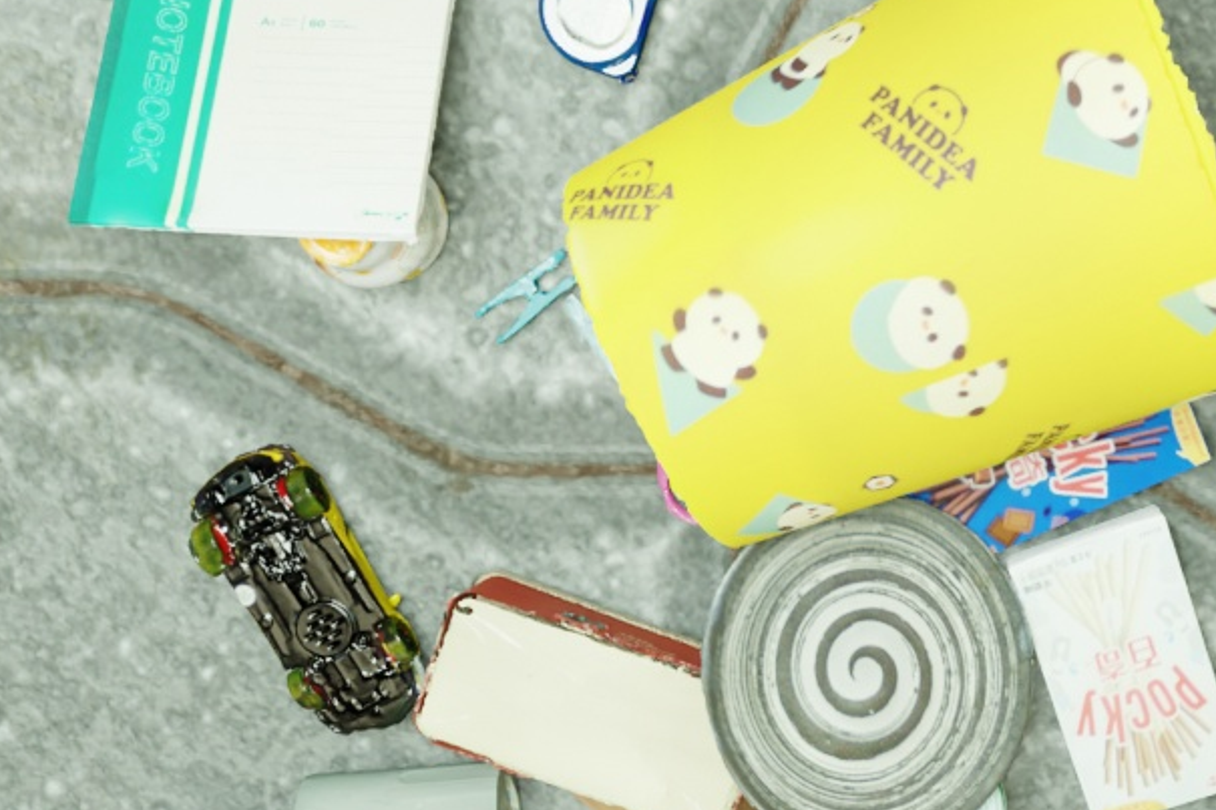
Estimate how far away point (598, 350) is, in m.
0.92
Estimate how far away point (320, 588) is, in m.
0.92
